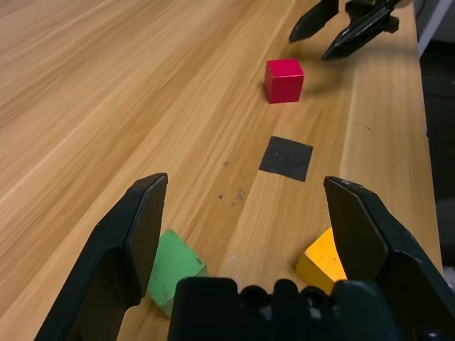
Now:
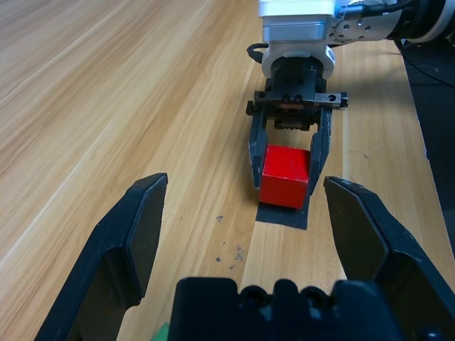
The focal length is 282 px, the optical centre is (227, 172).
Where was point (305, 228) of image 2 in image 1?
[303, 180]
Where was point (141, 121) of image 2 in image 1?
[161, 77]
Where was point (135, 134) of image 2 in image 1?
[154, 87]
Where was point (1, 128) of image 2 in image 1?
[29, 68]
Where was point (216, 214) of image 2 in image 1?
[223, 160]
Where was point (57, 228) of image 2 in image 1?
[75, 156]
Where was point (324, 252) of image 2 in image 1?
[318, 201]
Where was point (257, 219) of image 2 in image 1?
[260, 168]
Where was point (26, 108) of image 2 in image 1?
[54, 54]
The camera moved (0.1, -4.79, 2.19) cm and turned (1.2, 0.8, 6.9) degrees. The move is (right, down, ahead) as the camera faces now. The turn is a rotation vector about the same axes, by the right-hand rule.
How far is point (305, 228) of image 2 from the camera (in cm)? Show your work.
In image 1: (303, 180)
Lens distortion: small
With the camera's turn undone = (303, 180) rotated by (-1.2, -0.8, -6.9) degrees = (300, 177)
Disparity in y = 177 - 228 = -51 px
Pixels from centre = 177 - 172 = 5 px
Depth = (focal length * move down - pixels from centre * move ahead) / disparity = (282 * (-4.79) - 5 * 2.19) / (-51) = (-1350.78 - 10.95) / (-51) = -1361.73 / (-51) = 26.7 cm
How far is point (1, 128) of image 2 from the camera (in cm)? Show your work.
In image 1: (29, 68)
Lens distortion: small
With the camera's turn undone = (29, 68) rotated by (-1.2, -0.8, -6.9) degrees = (14, 98)
Disparity in y = 98 - 128 = -30 px
Pixels from centre = 98 - 172 = -74 px
Depth = (focal length * move down - pixels from centre * move ahead) / disparity = (282 * (-4.79) - (-74) * 2.19) / (-30) = (-1350.78 - (-162.06)) / (-30) = -1188.72 / (-30) = 39.6 cm
